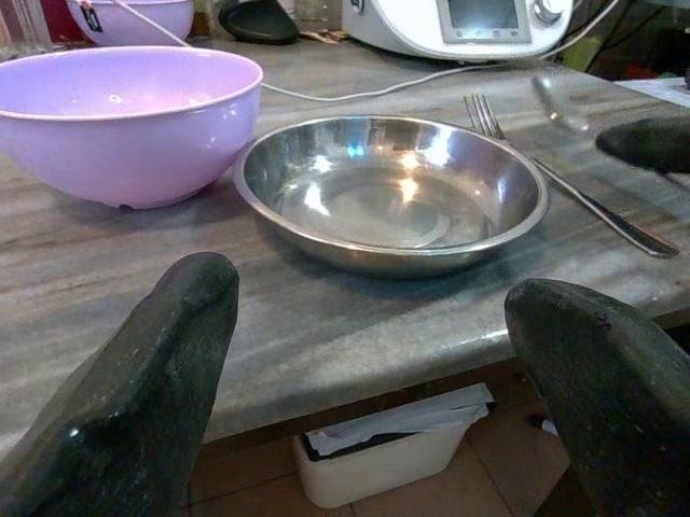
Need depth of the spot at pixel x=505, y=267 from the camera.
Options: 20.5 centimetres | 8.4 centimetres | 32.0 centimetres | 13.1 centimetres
20.5 centimetres
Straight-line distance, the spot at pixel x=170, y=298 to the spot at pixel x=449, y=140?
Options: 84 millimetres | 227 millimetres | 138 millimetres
227 millimetres
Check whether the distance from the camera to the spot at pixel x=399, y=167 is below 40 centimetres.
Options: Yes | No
Yes
